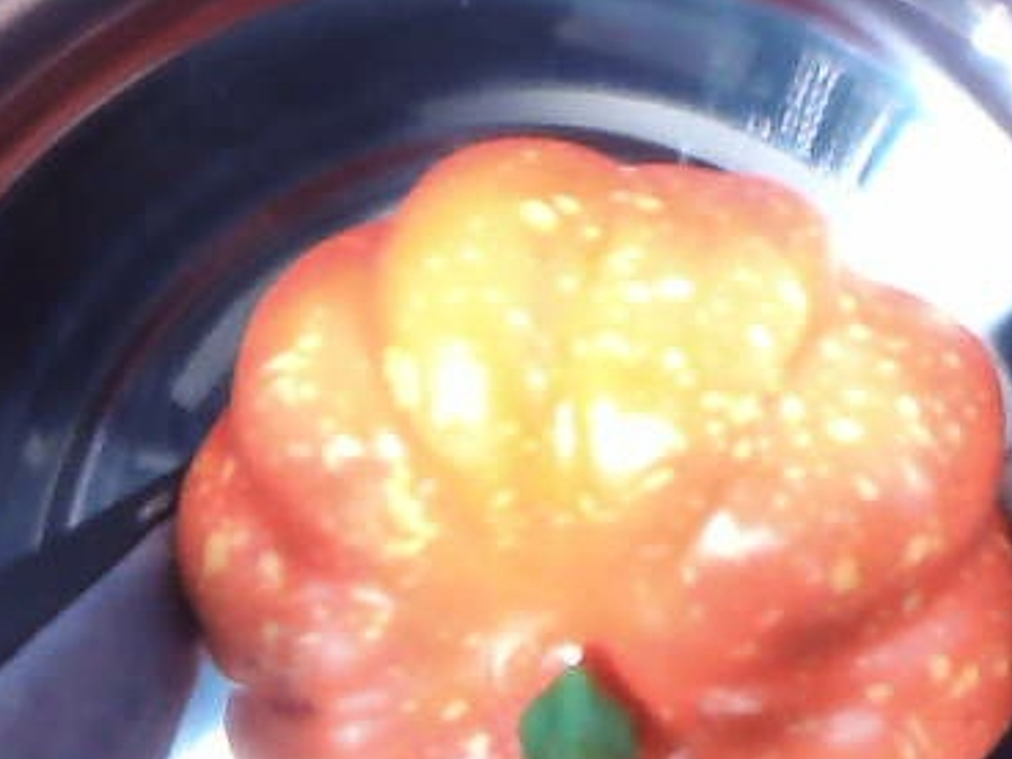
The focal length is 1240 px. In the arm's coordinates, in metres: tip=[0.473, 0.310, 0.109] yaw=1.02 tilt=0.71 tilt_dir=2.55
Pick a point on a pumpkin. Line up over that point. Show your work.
Pumpkin: at (603, 532)
Where the gripper would land: (606, 494)
Gap right in the image ≈ -0.001 m
Gap up in the image ≈ -0.008 m
Image right, in the arm's axes = (cos(yaw), sin(yaw)) = (cos(1.02), sin(1.02)) = (0.523, 0.852)
Image up, in the arm's axes = (-sin(yaw), cos(yaw)) = (-0.852, 0.523)
Move = gap right × image right + gap up × image up = -0.001 × (0.523, 0.852) + (-0.008) × (-0.852, 0.523) = (0.006, -0.005) m
Target = tip + move = (0.473, 0.310) + (0.006, -0.005) = (0.479, 0.305) m
Distance to move = √(0.006² + (-0.005)²) = 0.008 m
Lined up before the move (within 0.02 m)? 0.008 < 0.02, so yes
